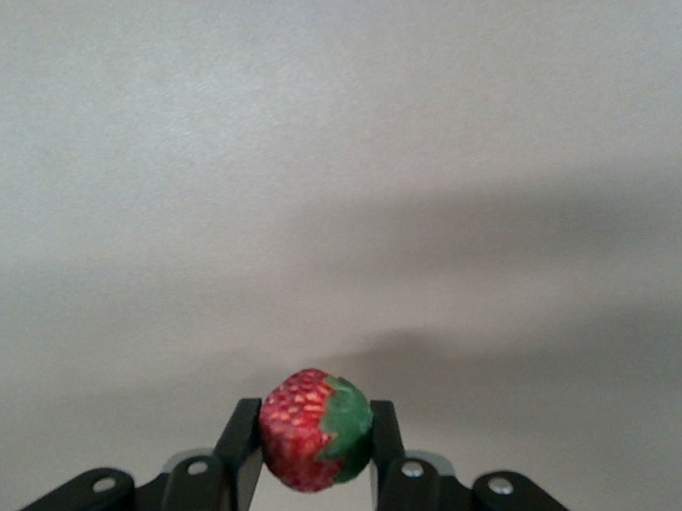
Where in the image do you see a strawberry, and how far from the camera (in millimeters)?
(313, 429), 134 millimeters

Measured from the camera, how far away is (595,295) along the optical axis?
0.195 m

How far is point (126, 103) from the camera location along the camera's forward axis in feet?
0.652

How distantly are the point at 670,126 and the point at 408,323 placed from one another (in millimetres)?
122

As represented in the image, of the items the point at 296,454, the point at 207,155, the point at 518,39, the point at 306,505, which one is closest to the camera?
the point at 296,454

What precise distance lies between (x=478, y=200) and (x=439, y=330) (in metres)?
0.054

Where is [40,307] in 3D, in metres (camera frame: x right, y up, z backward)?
(-0.130, -0.023, -0.221)

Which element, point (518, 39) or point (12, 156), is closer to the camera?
point (518, 39)

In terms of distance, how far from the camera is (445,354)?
0.675 ft

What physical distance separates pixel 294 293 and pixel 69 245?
98 millimetres

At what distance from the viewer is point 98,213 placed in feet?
0.686

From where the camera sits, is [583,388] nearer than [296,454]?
No

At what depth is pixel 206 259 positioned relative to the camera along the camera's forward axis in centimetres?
20.8

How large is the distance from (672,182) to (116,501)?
203 mm

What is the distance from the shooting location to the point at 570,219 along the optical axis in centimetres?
19.0

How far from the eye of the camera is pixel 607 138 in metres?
0.183

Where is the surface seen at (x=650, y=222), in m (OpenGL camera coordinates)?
(0.118, 0.012, -0.187)

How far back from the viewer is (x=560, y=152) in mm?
185
